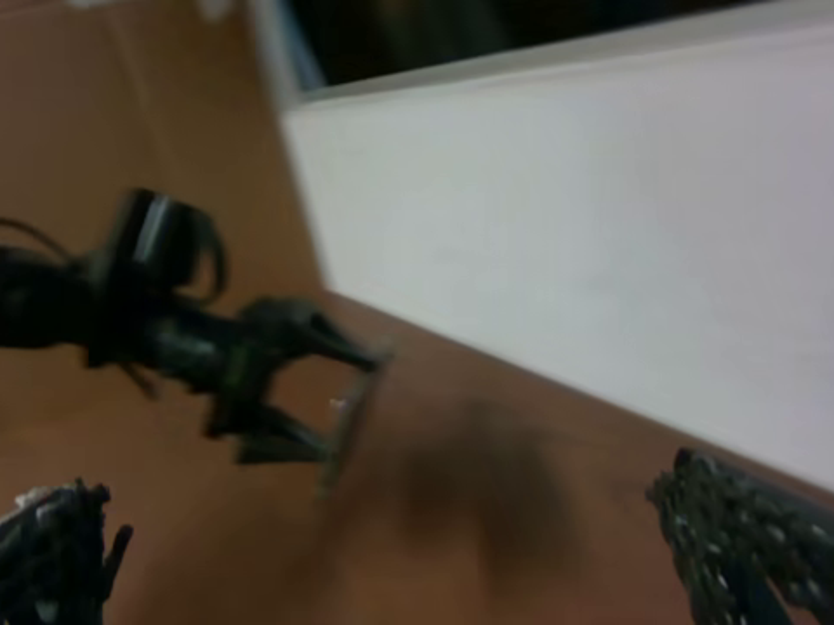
Judging by eye, the phone near 350,417 is 39.0 cm from the camera.
Measured left/right from the fingertips, the phone near 350,417 sits 1.0 cm to the left.
